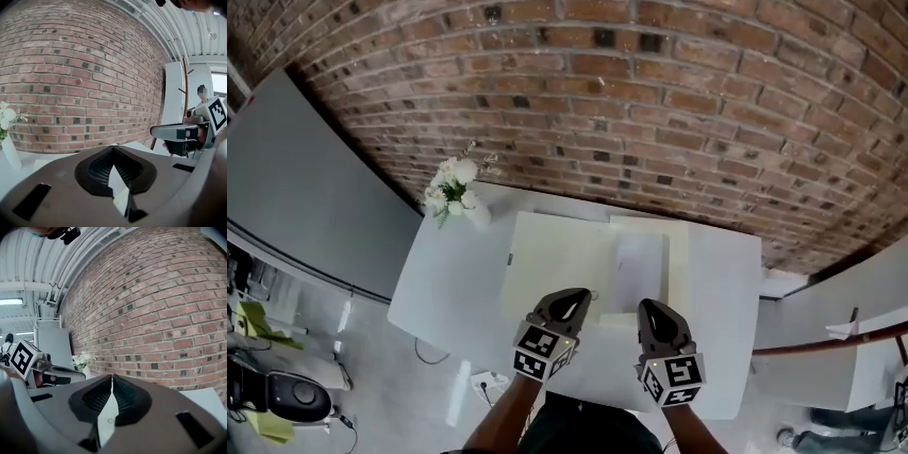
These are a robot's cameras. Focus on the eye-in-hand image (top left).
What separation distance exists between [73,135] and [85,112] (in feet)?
0.559

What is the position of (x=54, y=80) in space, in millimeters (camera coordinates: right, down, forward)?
(-322, -181, 270)

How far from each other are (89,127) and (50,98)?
0.940ft

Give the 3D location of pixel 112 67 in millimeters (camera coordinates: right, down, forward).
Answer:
(-7, -339, 437)

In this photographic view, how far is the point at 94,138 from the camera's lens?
46.0 cm

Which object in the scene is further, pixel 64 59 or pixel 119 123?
pixel 119 123

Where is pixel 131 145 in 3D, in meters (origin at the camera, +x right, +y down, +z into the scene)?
(0.169, 0.304, 0.600)

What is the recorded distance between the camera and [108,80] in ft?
1.449

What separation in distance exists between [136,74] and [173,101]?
27.33 inches

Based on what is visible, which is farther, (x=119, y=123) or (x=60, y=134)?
(x=119, y=123)

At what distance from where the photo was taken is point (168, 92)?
0.830 meters

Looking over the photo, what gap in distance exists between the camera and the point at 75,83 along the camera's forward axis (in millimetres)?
336

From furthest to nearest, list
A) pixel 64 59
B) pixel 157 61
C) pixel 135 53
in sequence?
pixel 157 61, pixel 135 53, pixel 64 59

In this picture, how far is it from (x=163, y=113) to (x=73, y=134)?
1.159 m

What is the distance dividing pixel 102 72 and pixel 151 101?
687 mm

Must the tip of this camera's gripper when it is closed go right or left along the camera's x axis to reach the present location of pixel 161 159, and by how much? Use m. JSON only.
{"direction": "right", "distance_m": 0.042}

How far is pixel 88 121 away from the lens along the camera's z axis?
1.373 feet

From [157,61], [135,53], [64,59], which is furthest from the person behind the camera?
[157,61]

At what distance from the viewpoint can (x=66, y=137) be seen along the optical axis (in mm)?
355

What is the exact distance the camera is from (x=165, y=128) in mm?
121

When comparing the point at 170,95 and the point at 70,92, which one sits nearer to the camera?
the point at 70,92

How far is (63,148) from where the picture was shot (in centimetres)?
34.9

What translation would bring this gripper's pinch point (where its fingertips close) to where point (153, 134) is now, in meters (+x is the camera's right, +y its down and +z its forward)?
(0.090, -0.003, 0.032)

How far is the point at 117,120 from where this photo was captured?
54.3 cm

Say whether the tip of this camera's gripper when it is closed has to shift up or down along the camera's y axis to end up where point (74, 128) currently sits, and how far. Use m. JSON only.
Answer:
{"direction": "down", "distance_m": 0.038}

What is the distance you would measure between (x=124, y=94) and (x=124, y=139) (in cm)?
42.2

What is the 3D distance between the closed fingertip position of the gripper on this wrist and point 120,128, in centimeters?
47.5
